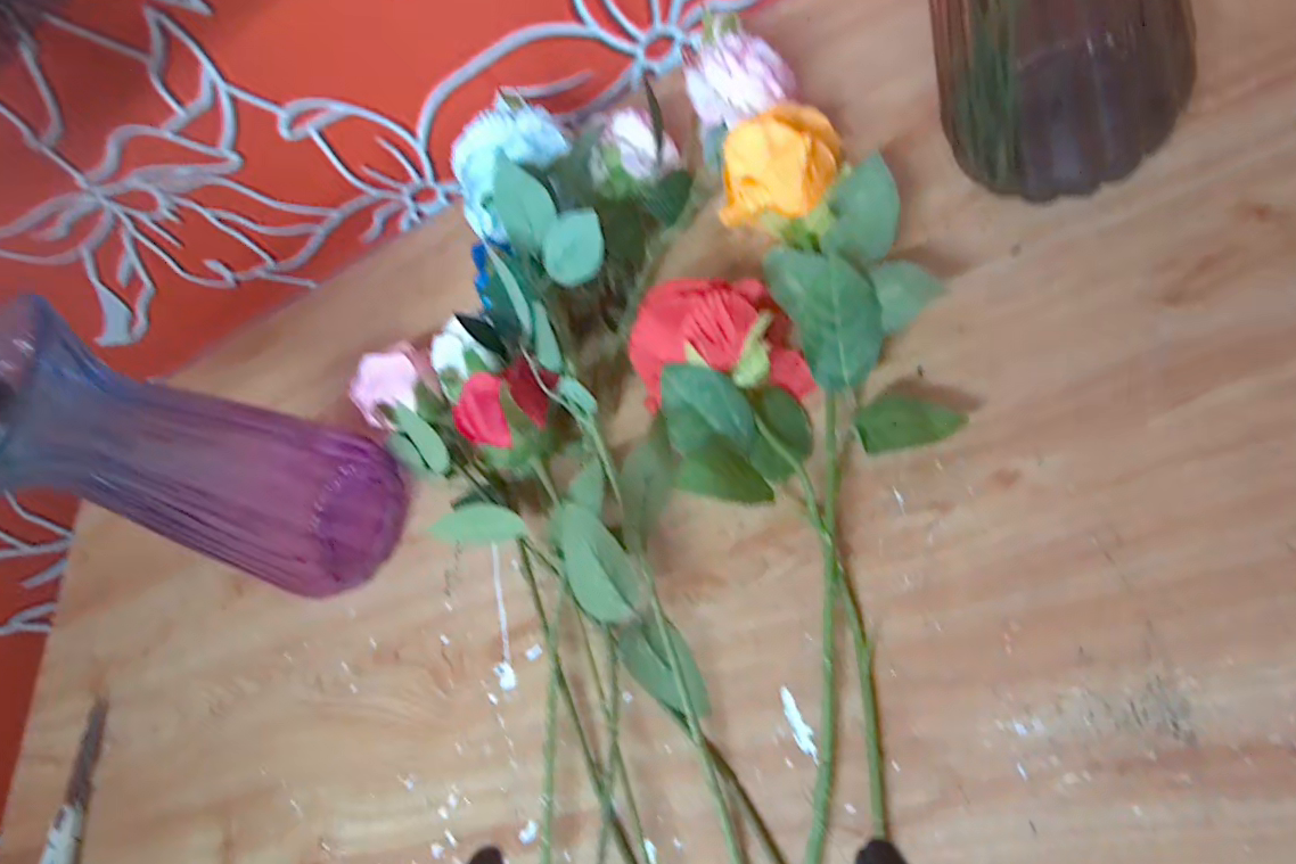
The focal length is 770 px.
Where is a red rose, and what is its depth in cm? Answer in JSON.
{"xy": [477, 413], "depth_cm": 42.0}
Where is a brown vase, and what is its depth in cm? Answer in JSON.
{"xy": [1063, 19], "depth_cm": 28.3}
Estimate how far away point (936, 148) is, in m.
0.403
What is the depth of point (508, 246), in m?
0.451
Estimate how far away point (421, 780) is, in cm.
43.6
